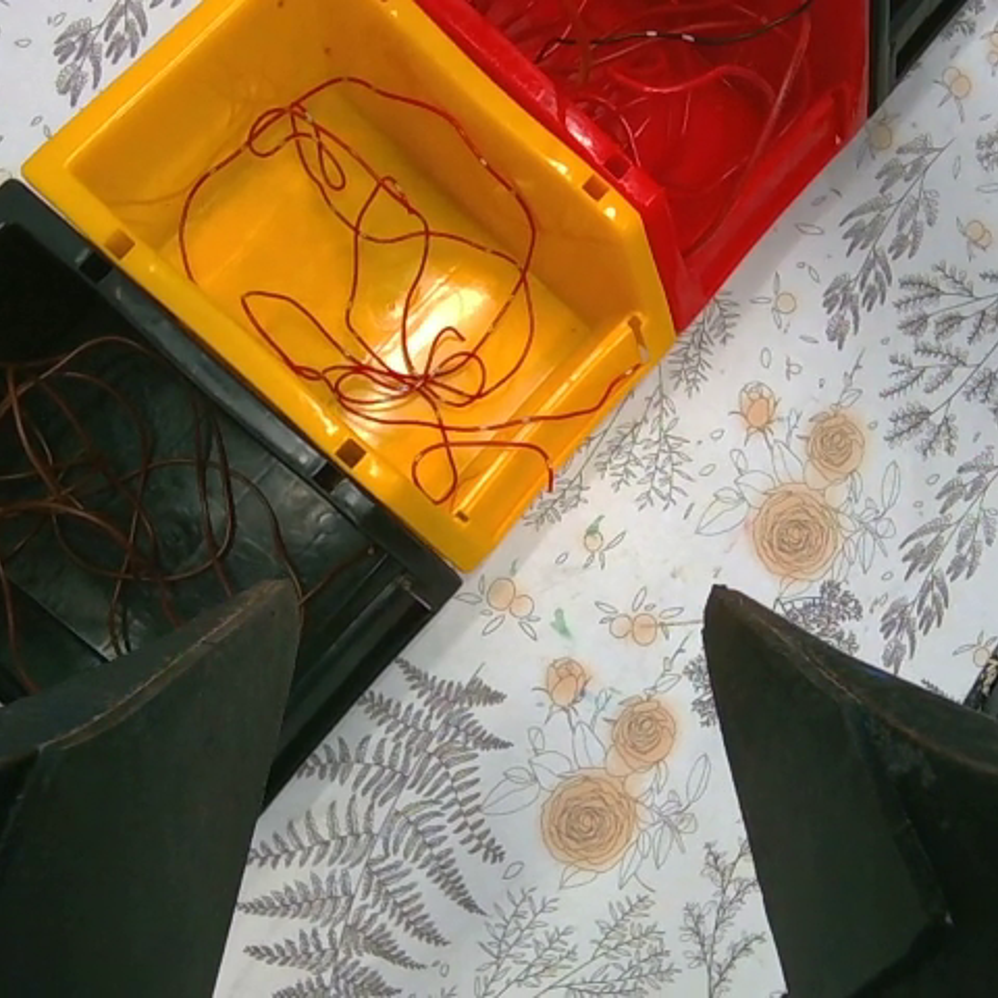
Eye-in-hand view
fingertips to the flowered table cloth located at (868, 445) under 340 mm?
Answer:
yes
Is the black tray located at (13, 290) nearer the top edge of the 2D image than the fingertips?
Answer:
yes
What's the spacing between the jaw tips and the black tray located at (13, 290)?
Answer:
191 mm
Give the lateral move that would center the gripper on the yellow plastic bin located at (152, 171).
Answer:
left: 114 mm
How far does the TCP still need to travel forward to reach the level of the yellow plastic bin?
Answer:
166 mm
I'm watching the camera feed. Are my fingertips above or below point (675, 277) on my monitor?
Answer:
below
